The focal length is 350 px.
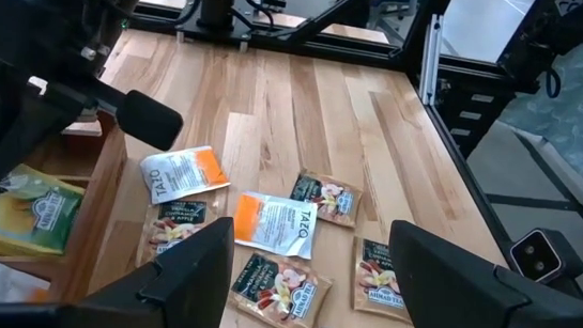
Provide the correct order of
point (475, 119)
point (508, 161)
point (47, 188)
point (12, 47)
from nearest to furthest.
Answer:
point (12, 47)
point (47, 188)
point (475, 119)
point (508, 161)

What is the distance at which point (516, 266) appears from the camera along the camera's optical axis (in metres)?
0.355

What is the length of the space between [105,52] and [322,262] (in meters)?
0.246

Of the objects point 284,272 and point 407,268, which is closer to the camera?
point 407,268

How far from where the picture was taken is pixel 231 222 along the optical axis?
0.338 ft

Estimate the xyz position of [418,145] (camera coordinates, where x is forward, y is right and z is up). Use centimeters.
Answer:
(50.1, 18.3, 2.6)

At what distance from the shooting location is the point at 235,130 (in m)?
0.444

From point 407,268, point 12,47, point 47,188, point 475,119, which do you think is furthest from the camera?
point 475,119

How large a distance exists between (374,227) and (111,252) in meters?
0.256

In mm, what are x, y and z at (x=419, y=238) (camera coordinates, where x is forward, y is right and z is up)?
(91, 34, -20)

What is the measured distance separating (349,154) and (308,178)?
0.083m

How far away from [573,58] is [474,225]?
7.851ft

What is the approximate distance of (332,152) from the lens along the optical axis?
45.0 centimetres

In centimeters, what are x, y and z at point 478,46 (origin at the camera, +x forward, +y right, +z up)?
(280.2, 149.7, 93.9)

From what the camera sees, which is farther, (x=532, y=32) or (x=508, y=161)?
(x=508, y=161)

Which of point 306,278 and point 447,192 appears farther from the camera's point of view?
point 447,192

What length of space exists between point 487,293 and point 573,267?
336mm

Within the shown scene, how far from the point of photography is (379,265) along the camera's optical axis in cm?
33.0

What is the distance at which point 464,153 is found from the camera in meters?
0.786

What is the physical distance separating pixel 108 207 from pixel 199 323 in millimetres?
289

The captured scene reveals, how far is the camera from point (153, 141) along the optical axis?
0.222 metres

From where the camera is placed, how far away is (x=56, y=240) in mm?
242

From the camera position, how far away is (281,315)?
27.7cm
